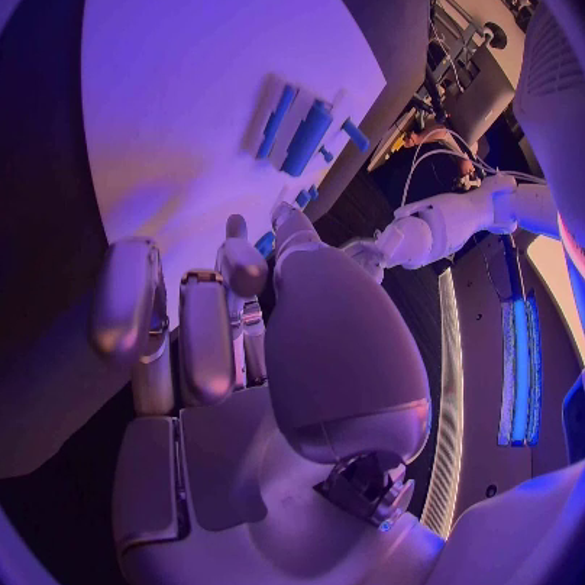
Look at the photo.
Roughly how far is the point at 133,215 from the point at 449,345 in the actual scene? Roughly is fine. 297 cm
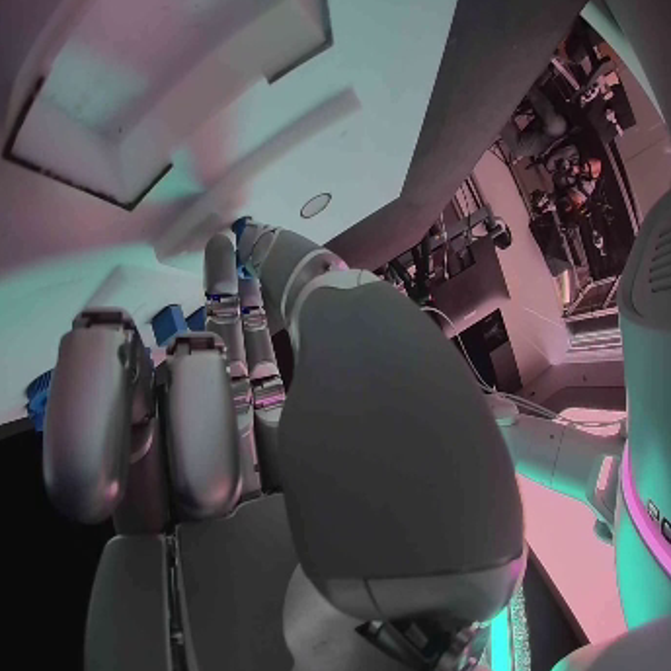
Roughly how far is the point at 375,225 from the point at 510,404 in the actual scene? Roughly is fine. 36 cm
